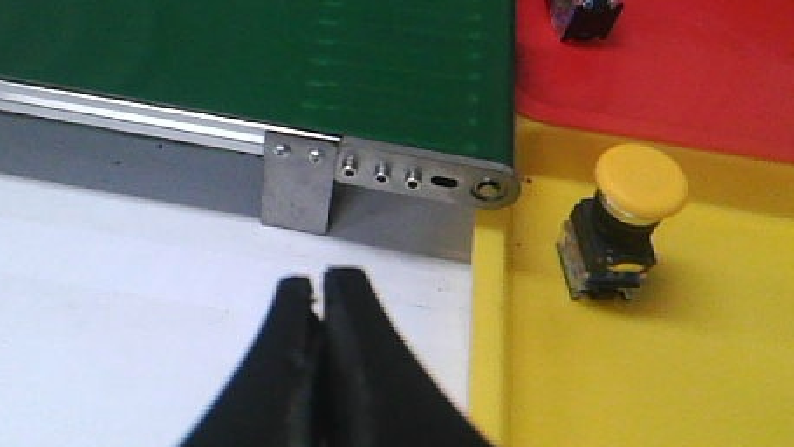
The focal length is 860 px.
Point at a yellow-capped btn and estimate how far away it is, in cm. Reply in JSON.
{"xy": [604, 247], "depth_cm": 38.0}
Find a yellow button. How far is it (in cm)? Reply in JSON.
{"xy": [643, 185], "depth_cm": 35.6}
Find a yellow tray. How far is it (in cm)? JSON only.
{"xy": [700, 409], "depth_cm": 37.2}
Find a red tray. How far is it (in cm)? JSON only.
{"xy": [740, 48], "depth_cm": 53.4}
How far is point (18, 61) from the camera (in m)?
0.395
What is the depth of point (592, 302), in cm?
40.5
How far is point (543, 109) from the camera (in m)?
0.450
